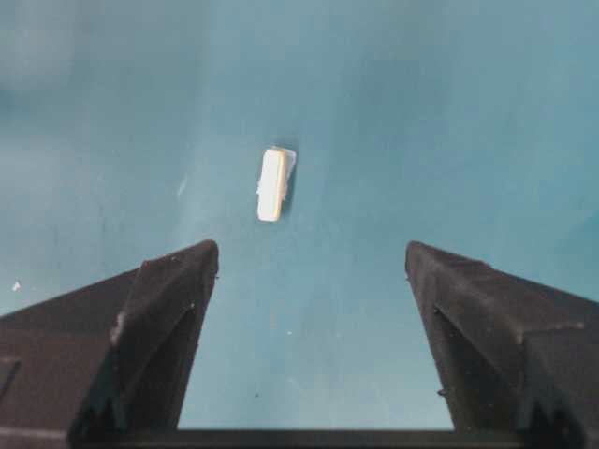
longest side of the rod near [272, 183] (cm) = 2.6
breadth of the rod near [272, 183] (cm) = 1.1
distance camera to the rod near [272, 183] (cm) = 20.4
